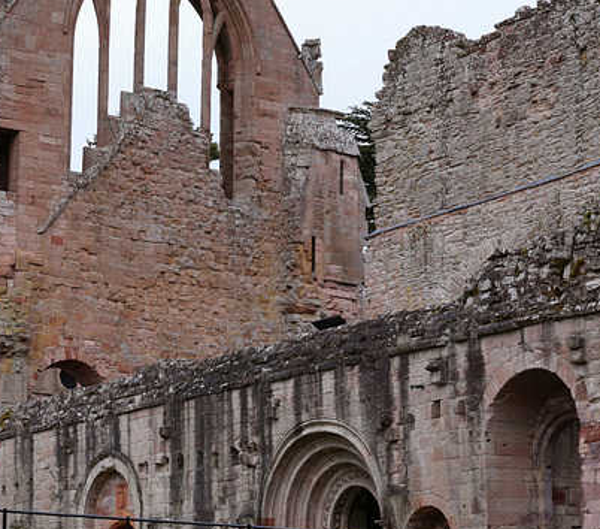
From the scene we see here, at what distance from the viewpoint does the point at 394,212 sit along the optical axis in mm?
24425

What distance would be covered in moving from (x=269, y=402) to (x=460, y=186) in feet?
21.9

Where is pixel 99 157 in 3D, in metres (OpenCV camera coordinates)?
(-3.63, -1.93, 27.51)

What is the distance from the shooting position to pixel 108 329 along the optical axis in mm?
26921

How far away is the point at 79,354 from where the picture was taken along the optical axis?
2649 cm

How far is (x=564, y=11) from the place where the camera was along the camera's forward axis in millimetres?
21462

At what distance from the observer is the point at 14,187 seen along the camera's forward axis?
26691 mm

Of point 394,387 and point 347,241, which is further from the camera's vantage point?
point 347,241

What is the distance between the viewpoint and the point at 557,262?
1458cm

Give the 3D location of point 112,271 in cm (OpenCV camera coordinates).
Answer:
(-333, 12, 2709)

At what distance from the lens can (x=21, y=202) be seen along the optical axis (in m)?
26.6

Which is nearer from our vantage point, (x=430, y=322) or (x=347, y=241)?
(x=430, y=322)

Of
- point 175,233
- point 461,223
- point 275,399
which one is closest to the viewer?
point 275,399

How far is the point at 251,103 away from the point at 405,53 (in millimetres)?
5641

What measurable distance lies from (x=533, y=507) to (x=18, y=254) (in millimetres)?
13641

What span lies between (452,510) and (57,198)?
13698 millimetres

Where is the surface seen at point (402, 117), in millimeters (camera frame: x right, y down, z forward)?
(1637, -2356, 24520)

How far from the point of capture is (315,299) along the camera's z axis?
1151 inches

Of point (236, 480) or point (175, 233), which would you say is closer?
point (236, 480)

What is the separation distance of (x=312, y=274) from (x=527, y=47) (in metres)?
8.46

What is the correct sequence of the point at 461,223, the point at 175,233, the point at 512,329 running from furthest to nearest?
the point at 175,233 → the point at 461,223 → the point at 512,329

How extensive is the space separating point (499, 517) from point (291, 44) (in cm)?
1730

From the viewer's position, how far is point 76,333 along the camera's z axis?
2656 cm
